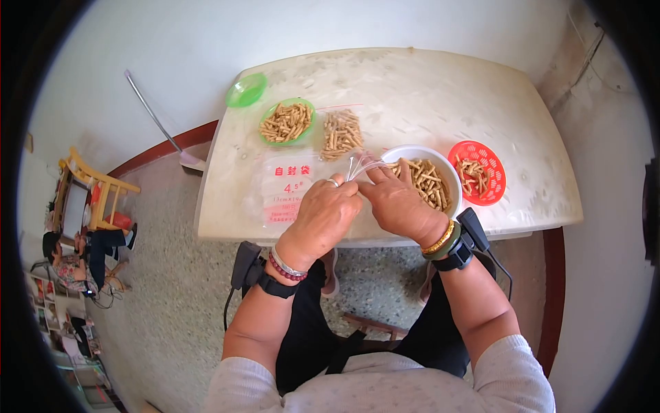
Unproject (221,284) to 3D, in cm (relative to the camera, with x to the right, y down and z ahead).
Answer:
(-61.0, 37.7, 93.7)

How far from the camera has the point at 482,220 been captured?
42.7 cm

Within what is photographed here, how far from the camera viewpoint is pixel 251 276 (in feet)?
0.902

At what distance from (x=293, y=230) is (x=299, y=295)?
0.564 feet

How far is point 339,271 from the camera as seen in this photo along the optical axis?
868mm

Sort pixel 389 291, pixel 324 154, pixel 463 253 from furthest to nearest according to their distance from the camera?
1. pixel 389 291
2. pixel 324 154
3. pixel 463 253

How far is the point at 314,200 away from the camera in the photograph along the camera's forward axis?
28.5 centimetres

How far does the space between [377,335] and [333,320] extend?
199mm

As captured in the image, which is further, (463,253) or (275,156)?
(275,156)

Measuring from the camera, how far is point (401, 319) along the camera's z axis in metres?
0.781

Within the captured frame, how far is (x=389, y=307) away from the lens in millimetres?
806

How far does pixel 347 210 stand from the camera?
0.278 m

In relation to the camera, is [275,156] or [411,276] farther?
[411,276]

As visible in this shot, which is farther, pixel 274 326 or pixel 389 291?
pixel 389 291

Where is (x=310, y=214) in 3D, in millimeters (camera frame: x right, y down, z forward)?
(-36, 3, 279)

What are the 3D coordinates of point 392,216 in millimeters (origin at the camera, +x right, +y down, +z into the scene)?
(75, 7, 286)

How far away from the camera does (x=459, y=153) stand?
17.74 inches

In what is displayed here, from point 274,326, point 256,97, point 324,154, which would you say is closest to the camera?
point 274,326

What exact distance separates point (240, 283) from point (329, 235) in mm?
152

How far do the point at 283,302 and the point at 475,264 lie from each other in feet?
0.966

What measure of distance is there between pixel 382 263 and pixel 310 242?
0.653 metres

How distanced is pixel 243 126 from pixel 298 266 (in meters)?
0.532

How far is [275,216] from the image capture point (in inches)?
18.86
